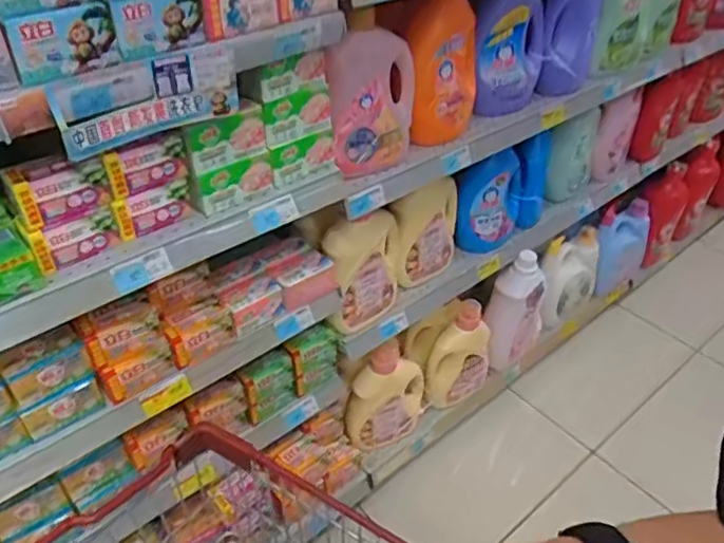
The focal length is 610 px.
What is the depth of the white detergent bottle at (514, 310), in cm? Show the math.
Edge pixels: (521, 250), (509, 367)
Physical size ≈ 29.0 cm
Apparent size = √((521 − 509)² + (367 − 250)²) = 118 px
Distance = focal length × physical size ÷ apparent size = 610 × 29.0 ÷ 118 = 149.9 cm
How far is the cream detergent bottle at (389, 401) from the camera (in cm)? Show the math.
Edge pixels: (385, 342), (385, 445)
Physical size ≈ 23.0 cm
Apparent size = 445 − 342 = 103 px
Distance = focal length × physical size ÷ apparent size = 610 × 23.0 ÷ 103 = 136.2 cm
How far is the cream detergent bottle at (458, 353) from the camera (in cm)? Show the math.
Edge pixels: (469, 299), (451, 406)
Physical size ≈ 25.6 cm
Apparent size = √((469 − 451)² + (406 − 299)²) = 109 px
Distance = focal length × physical size ÷ apparent size = 610 × 25.6 ÷ 109 = 143.3 cm
